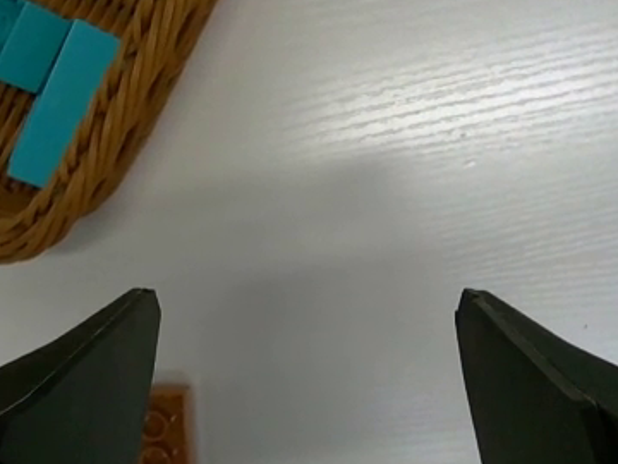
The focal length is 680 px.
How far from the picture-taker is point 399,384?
0.296 meters

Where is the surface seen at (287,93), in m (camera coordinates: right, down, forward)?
(-0.009, -0.059, 0.286)

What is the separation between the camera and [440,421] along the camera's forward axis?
0.972 feet

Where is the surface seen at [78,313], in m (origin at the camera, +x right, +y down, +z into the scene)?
(-0.103, 0.036, 0.304)

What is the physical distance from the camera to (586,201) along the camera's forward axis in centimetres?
28.1

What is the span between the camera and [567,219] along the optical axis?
0.283m

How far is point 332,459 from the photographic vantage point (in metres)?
0.302

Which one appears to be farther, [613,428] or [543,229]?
[543,229]

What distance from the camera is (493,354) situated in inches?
4.80

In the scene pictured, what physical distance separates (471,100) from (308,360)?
0.431 feet

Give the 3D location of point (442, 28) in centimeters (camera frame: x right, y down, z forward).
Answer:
(5.6, -8.5, 27.8)

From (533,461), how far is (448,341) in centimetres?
19.3

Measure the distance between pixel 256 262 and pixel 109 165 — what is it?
0.081 meters

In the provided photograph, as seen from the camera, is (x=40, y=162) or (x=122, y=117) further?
(x=40, y=162)

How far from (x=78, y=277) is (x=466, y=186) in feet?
0.572

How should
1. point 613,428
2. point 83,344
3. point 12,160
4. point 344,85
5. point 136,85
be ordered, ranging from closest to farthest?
point 613,428, point 83,344, point 136,85, point 12,160, point 344,85

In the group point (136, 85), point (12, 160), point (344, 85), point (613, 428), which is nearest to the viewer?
point (613, 428)

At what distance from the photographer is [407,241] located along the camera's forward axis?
0.948 ft

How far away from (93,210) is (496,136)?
0.176m

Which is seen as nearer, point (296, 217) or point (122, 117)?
point (122, 117)

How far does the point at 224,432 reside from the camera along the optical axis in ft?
0.998

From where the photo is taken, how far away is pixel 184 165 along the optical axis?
11.51 inches

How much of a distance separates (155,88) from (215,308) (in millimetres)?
98
